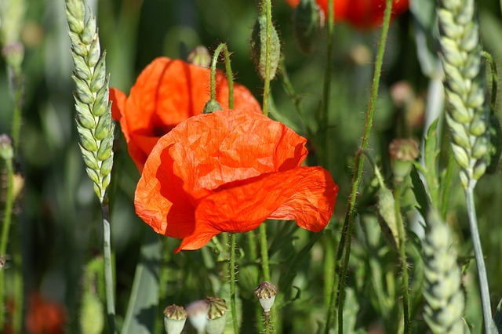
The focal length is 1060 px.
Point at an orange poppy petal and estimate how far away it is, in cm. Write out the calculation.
Location: (266, 203)
Edge pixels: (181, 242), (336, 186)
Span in pixels = √((336 - 181)² + (242 - 186)²) = 165 px
Actual span ≈ 5.5 cm
Distance = focal length · actual span / span in pixels = 1060 · 5.5 / 165 = 35.3 cm
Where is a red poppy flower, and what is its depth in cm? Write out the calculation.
Location: (230, 179)
Edge pixels: (139, 183), (329, 175)
Span in pixels = √((329 - 139)² + (183 - 175)²) = 190 px
Actual span ≈ 6.5 cm
Distance = focal length · actual span / span in pixels = 1060 · 6.5 / 190 = 36.3 cm
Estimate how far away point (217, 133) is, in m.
0.363
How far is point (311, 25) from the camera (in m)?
0.437
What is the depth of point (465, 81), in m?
0.311
